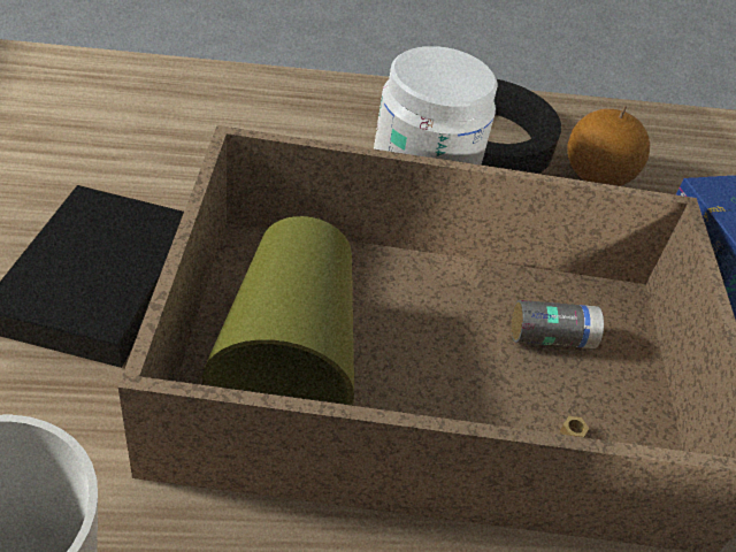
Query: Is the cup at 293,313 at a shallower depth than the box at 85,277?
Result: Yes
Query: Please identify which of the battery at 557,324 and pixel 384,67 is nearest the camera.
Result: battery at 557,324
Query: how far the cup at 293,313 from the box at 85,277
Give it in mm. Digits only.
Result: 148
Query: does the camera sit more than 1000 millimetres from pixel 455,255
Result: No
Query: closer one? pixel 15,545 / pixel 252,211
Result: pixel 15,545
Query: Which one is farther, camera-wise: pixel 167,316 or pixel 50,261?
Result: pixel 50,261
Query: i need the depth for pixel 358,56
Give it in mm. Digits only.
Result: 2149
